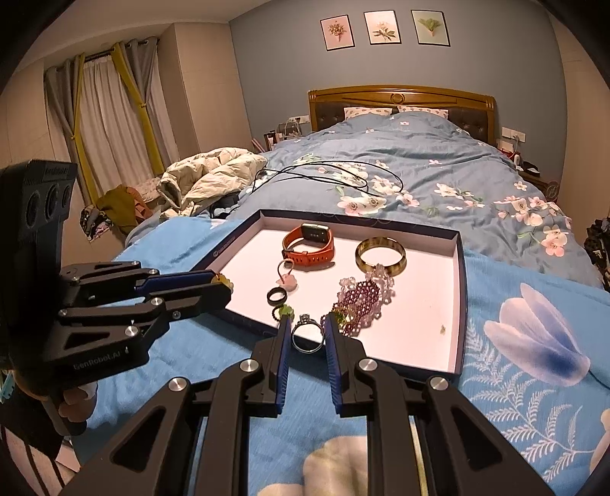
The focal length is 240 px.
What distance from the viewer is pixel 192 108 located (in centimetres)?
185.1

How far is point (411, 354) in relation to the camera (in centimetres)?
17.6

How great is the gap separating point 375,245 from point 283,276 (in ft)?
0.41

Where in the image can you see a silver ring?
(307, 332)

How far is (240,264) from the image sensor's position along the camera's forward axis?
0.31m

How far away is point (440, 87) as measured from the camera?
53.63 inches

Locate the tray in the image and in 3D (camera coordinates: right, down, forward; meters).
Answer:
(459, 305), at (0.143, 0.038, 0.182)

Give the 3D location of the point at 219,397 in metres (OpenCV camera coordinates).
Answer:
(-0.028, 0.042, 0.062)

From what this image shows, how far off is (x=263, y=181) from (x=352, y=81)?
171.4 centimetres

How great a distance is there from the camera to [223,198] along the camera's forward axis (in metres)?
0.84

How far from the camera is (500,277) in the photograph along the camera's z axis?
21.2 cm

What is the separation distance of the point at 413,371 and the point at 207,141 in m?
2.73

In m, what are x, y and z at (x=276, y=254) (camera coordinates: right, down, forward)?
(-0.041, -0.013, 0.316)

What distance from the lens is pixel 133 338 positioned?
0.08m

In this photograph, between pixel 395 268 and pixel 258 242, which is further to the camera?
pixel 258 242

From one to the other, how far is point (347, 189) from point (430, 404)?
61.2 centimetres

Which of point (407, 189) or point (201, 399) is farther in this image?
point (407, 189)

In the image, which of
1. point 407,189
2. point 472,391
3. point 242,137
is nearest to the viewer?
point 472,391

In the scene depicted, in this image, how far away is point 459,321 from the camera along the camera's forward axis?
0.555ft
